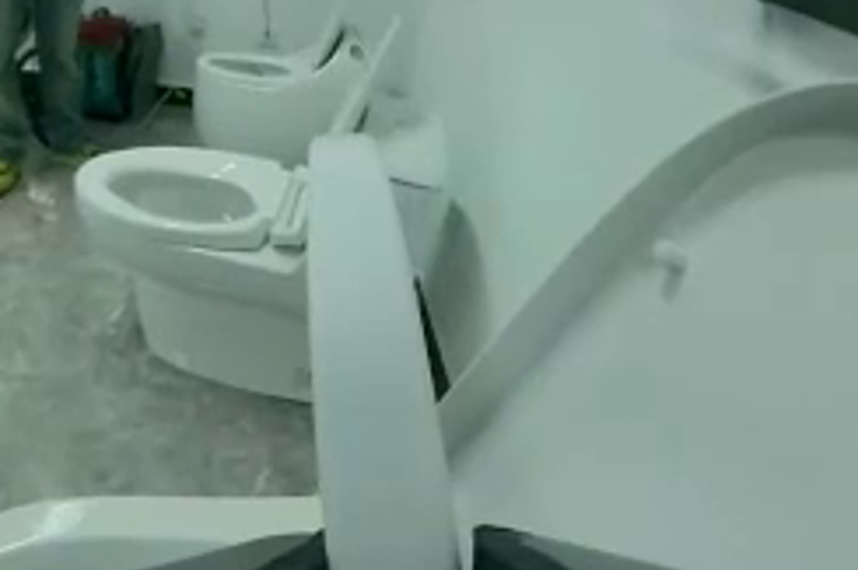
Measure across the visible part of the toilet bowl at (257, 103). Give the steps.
Physical size ~ 64.2 cm
Edge pixels: (199, 123), (373, 71)
Size in the image = sqrt((373 - 199)**2 + (123 - 71)**2) = 182 px
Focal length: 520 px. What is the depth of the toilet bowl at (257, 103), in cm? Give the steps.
Distance = focal length * physical size / size in the image = 520 * 64.2 / 182 = 183.4 cm
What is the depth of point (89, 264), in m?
1.360
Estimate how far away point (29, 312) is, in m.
1.148
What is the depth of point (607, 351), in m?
0.381
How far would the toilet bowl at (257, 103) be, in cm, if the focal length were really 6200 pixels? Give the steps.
Distance = focal length * physical size / size in the image = 6200 * 64.2 / 182 = 2187.0 cm
